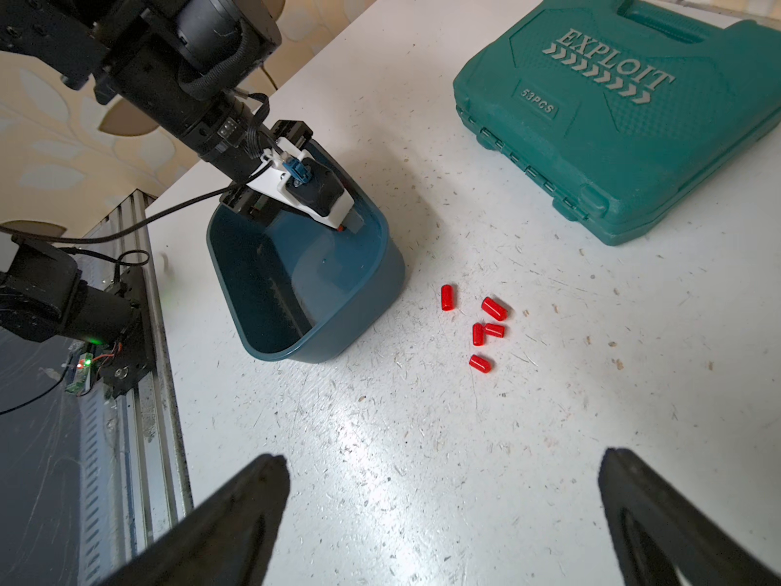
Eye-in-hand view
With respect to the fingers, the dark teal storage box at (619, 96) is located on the right.
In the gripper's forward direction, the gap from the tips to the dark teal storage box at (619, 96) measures 24.1cm.
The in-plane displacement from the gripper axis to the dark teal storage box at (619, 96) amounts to 14.6cm to the right and 9.8cm up.
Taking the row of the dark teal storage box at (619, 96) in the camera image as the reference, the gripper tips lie below it.
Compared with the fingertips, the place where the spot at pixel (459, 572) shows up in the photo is lower.
